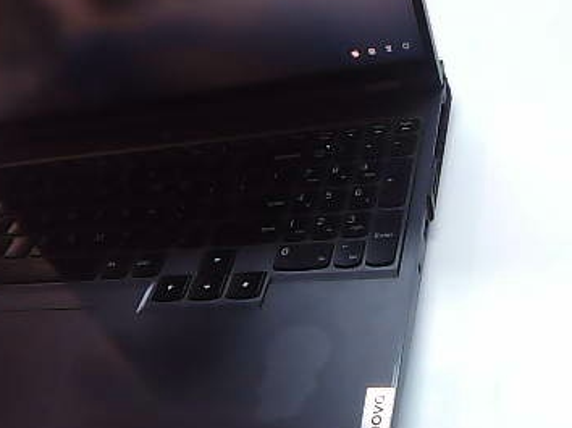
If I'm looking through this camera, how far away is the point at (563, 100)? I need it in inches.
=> It's 15.6 inches away.
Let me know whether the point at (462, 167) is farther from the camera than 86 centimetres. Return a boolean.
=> False
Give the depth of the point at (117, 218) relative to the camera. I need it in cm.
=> Around 42.7 centimetres.
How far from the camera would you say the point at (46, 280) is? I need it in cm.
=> Roughly 40.8 centimetres from the viewpoint.
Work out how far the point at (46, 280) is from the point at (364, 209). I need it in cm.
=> About 17.9 centimetres, straight-line.
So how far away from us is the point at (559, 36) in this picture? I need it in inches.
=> The depth is 17.3 inches.
